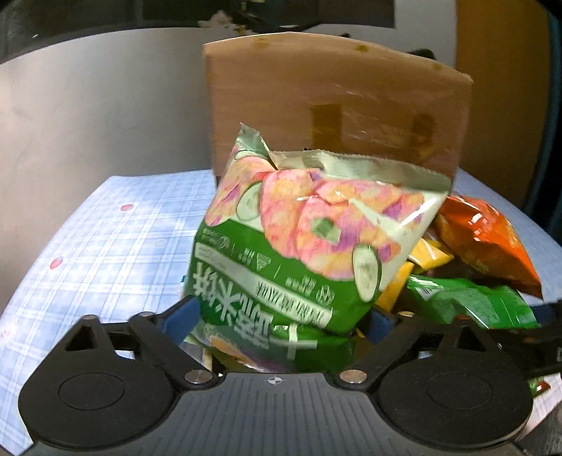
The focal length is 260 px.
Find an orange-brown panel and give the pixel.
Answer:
[499, 87]

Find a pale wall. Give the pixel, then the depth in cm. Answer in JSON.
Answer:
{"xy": [87, 115], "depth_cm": 76.2}

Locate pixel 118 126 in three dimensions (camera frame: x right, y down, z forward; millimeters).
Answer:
(-696, -469, 910)

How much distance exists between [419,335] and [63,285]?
42.5cm

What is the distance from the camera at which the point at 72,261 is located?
1.081 feet

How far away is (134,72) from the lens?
0.861 metres

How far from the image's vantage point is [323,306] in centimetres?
10.0

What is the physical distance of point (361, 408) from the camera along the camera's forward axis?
4.7 cm

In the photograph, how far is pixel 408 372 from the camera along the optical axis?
0.185 ft

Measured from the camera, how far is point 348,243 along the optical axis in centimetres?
10.1

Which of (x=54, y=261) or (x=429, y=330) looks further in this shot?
(x=54, y=261)

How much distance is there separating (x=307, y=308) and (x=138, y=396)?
71mm

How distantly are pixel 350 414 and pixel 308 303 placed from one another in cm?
5.7

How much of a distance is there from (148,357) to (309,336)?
0.062 metres

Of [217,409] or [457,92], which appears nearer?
[217,409]

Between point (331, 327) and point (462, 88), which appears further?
point (462, 88)

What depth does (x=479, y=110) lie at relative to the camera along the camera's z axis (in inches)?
19.67

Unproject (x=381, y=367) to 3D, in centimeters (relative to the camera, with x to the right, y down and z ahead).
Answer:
(2.8, 3.7, 6.2)

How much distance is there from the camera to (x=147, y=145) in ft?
3.525
